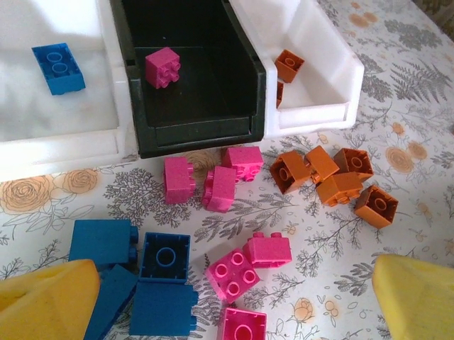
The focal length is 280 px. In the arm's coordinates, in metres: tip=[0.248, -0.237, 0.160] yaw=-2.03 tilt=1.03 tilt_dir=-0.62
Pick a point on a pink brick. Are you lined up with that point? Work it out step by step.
Pink brick: pixel (230, 275)
Spot straight below the gripper: (191, 307)
Gap right in the picture ≈ 0.031 m
Gap up in the picture ≈ 0.024 m
Picture right, in the arm's axes = (cos(yaw), sin(yaw)) = (cos(-2.03), sin(-2.03)) = (-0.443, -0.896)
Picture up, in the arm's axes = (-sin(yaw), cos(yaw)) = (0.896, -0.443)
Move = gap right × picture right + gap up × picture up = 0.031 × (-0.443, -0.896) + 0.024 × (0.896, -0.443) = (0.008, -0.038) m
Target = tip + move = (0.248, -0.237) + (0.008, -0.038) = (0.256, -0.275) m
Length of the move = √(0.008² + (-0.038)²) = 0.039 m
Lined up (within 0.02 m)? 0.039 ≥ 0.02, so no
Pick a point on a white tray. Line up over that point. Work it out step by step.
White tray: pixel (277, 26)
Spot straight below the gripper: (191, 307)
Gap right in the picture ≈ 0.091 m
Gap up in the picture ≈ 0.343 m
Picture right, in the arm's axes = (cos(yaw), sin(yaw)) = (cos(-2.03), sin(-2.03)) = (-0.443, -0.896)
Picture up, in the arm's axes = (-sin(yaw), cos(yaw)) = (0.896, -0.443)
Move = gap right × picture right + gap up × picture up = 0.091 × (-0.443, -0.896) + 0.343 × (0.896, -0.443) = (0.267, -0.233) m
Target = tip + move = (0.248, -0.237) + (0.267, -0.233) = (0.515, -0.470) m
Length of the move = √(0.267² + (-0.233)²) = 0.354 m
Lined up to begin with (within 0.02 m)? 0.354 ≥ 0.02, so no
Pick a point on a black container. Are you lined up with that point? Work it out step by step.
Black container: pixel (213, 108)
Spot straight below the gripper: (191, 307)
Gap right in the picture ≈ 0.015 m
Gap up in the picture ≈ 0.207 m
Picture right, in the arm's axes = (cos(yaw), sin(yaw)) = (cos(-2.03), sin(-2.03)) = (-0.443, -0.896)
Picture up, in the arm's axes = (-sin(yaw), cos(yaw)) = (0.896, -0.443)
Move = gap right × picture right + gap up × picture up = 0.015 × (-0.443, -0.896) + 0.207 × (0.896, -0.443) = (0.179, -0.105) m
Target = tip + move = (0.248, -0.237) + (0.179, -0.105) = (0.427, -0.342) m
Length of the move = √(0.179² + (-0.105)²) = 0.208 m
Lined up (within 0.02 m)? 0.208 ≥ 0.02, so no
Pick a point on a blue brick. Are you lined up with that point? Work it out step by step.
Blue brick: pixel (59, 66)
Spot straight below the gripper: (191, 307)
Gap right in the picture ≈ -0.144 m
Gap up in the picture ≈ 0.211 m
Picture right, in the arm's axes = (cos(yaw), sin(yaw)) = (cos(-2.03), sin(-2.03)) = (-0.443, -0.896)
Picture up, in the arm's axes = (-sin(yaw), cos(yaw)) = (0.896, -0.443)
Move = gap right × picture right + gap up × picture up = -0.144 × (-0.443, -0.896) + 0.211 × (0.896, -0.443) = (0.253, 0.036) m
Target = tip + move = (0.248, -0.237) + (0.253, 0.036) = (0.501, -0.201) m
Length of the move = √(0.253² + 0.036²) = 0.256 m
Lined up (within 0.02 m)? 0.256 ≥ 0.02, so no
